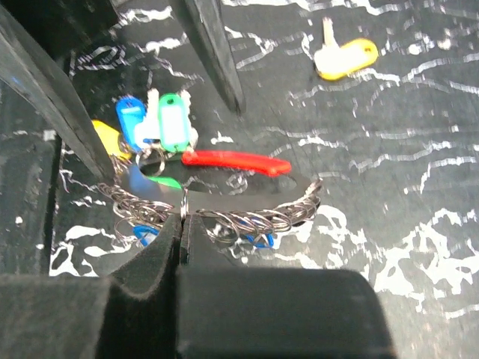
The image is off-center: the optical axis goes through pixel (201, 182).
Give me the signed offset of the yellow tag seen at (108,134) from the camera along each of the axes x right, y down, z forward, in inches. (-2.9, -1.5, 10.3)
